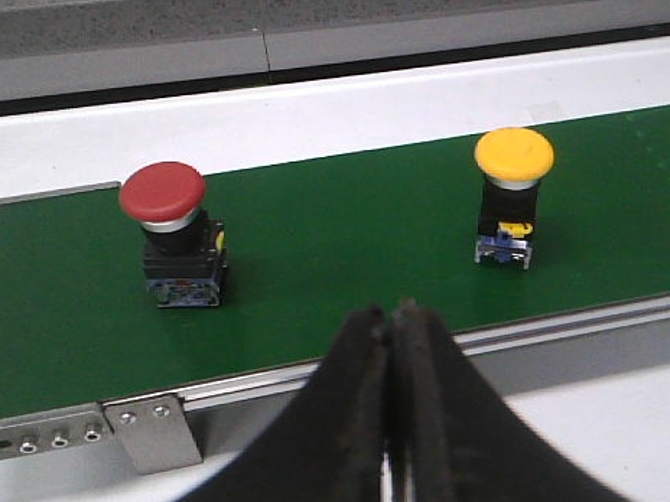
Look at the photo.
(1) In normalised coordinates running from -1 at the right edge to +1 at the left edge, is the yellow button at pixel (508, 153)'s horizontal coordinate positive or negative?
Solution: Negative.
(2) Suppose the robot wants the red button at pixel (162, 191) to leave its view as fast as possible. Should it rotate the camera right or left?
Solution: Right.
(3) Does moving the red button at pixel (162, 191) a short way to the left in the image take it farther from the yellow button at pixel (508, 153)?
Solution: Yes.
